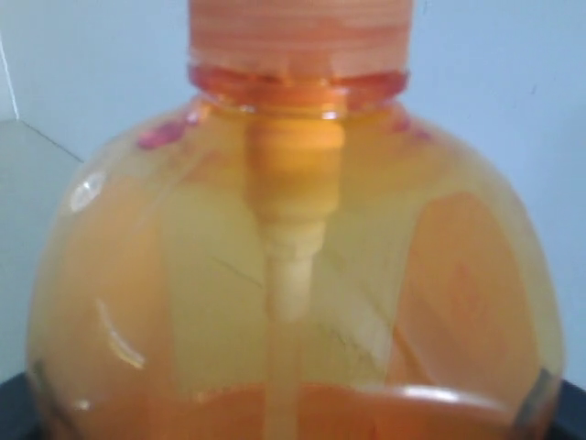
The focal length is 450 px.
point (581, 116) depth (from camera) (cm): 26.0
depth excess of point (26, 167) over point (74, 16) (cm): 10.5
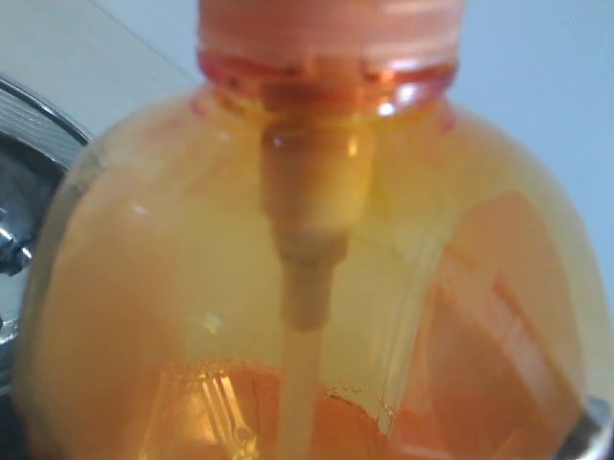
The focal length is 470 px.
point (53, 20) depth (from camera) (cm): 44.5
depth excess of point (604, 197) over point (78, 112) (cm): 8.0
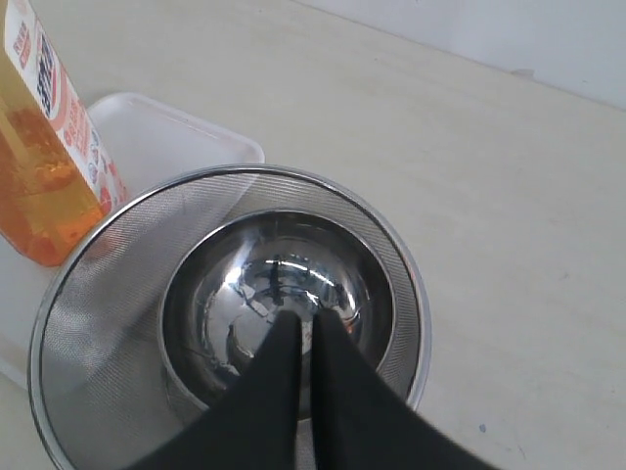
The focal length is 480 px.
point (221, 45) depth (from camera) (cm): 56.3
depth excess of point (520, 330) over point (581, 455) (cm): 5.0
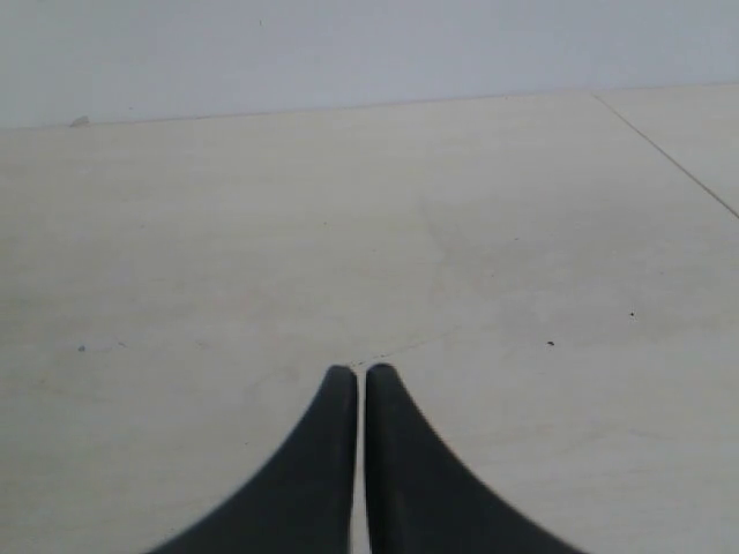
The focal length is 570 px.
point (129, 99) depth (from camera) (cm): 62.8
